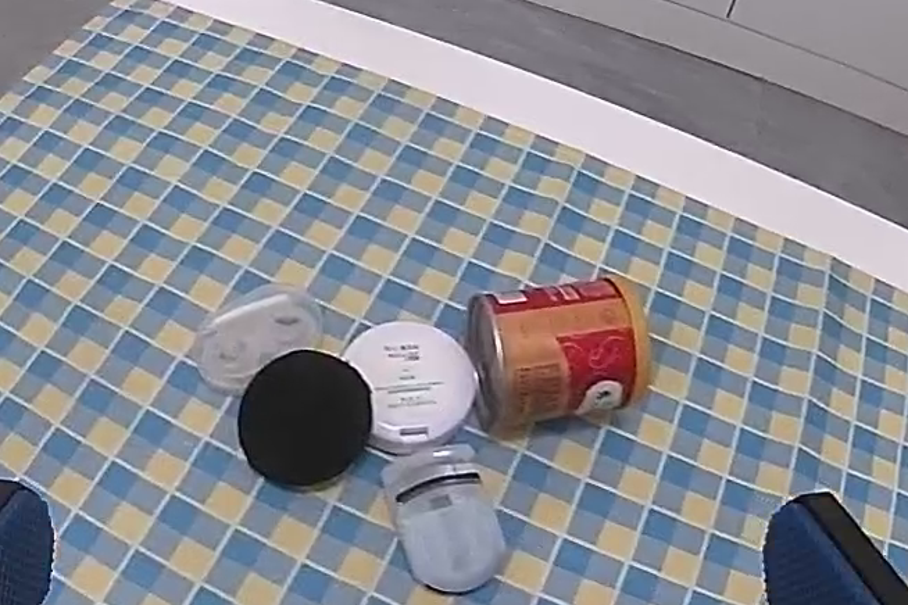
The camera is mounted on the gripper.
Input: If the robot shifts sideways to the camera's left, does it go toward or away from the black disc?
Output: Toward
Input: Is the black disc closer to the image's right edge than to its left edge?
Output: No
